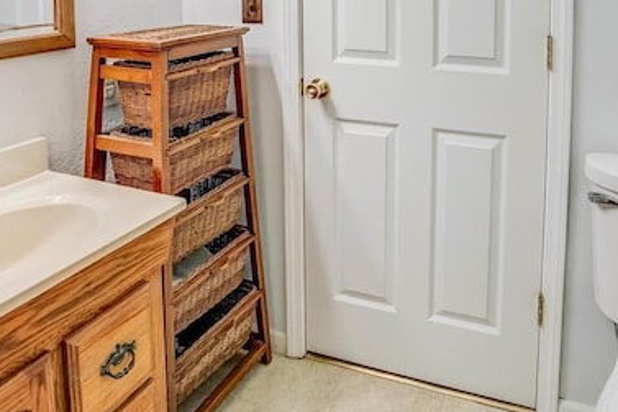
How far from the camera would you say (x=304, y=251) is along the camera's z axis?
2.54 m

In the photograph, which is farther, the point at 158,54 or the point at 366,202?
the point at 366,202

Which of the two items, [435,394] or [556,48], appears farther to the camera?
[435,394]

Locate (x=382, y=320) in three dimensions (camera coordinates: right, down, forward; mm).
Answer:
(234, 364, 2492)

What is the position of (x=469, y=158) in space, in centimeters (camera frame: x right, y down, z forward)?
(46, -14, 222)

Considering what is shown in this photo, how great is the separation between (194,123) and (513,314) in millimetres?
1076

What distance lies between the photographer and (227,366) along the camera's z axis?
8.23 ft

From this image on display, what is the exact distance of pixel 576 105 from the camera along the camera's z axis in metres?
2.03

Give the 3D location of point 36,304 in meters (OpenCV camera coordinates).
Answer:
(-0.49, 0.18, 1.40)

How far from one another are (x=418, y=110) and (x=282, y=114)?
0.45 meters

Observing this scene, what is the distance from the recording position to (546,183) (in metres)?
2.13

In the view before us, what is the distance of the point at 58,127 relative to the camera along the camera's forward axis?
205 cm

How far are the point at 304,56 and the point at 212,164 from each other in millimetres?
468

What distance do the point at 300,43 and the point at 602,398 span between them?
1.30 meters

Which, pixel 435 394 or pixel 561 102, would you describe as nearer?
pixel 561 102

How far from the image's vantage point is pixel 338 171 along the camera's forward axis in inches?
95.3

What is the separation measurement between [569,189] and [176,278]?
43.1 inches

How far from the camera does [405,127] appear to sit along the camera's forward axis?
228cm

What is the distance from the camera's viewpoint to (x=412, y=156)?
7.53 ft

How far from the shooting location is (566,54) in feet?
6.56

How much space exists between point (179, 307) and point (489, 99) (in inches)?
40.4
